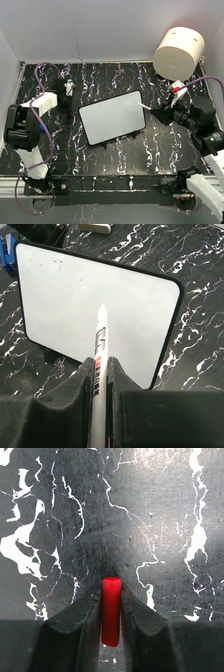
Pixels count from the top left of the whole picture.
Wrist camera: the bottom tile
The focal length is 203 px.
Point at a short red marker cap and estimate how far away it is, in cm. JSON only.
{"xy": [111, 611], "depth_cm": 12.0}
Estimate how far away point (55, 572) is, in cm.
15.0
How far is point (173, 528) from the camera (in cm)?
13.9
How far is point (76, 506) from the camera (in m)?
0.130
